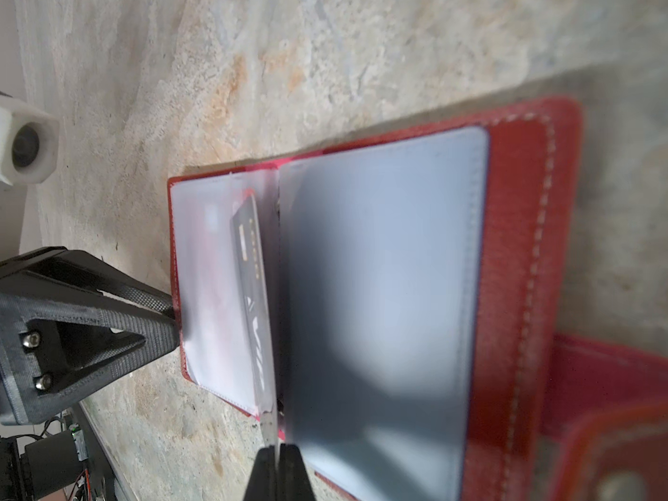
which is nearer, the spot at pixel (4,157) or the spot at pixel (403,143)
=> the spot at pixel (403,143)
How far into the scene is the spot at pixel (635,332), counting from the camera?
=> 6.8 centimeters
Distance from camera to the spot at pixel (29,475): does it exceed 20 centimeters?
=> yep
Is the spot at pixel (341,65) farther from the camera than the spot at pixel (508,407), or is it the other way around?
=> the spot at pixel (341,65)
